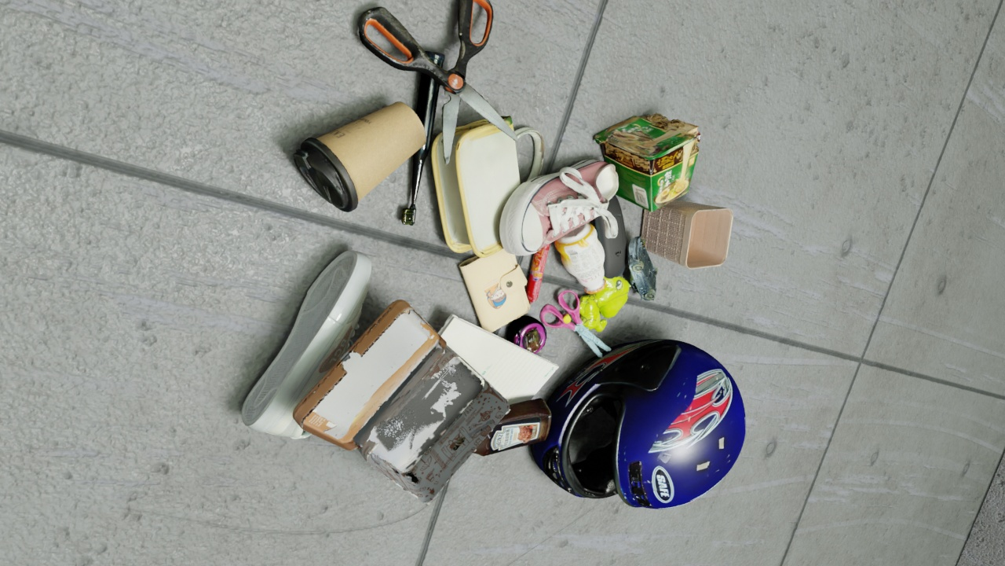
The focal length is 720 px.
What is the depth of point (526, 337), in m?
1.037
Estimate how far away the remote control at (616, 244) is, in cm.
108.6
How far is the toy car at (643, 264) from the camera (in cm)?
112.8
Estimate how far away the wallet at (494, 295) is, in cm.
101.3
